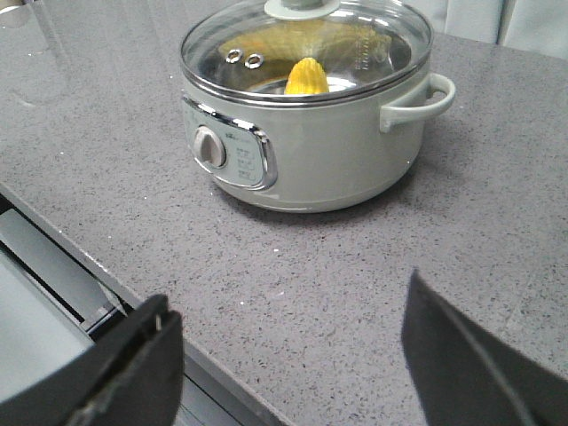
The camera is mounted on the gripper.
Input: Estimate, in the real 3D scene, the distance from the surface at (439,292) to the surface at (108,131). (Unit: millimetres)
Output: 457mm
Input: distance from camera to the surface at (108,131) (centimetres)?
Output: 58.6cm
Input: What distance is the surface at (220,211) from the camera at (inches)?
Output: 17.9in
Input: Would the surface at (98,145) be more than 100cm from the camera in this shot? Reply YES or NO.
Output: NO
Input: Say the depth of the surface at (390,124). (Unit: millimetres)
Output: 358mm
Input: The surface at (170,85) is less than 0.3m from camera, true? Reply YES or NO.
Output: NO
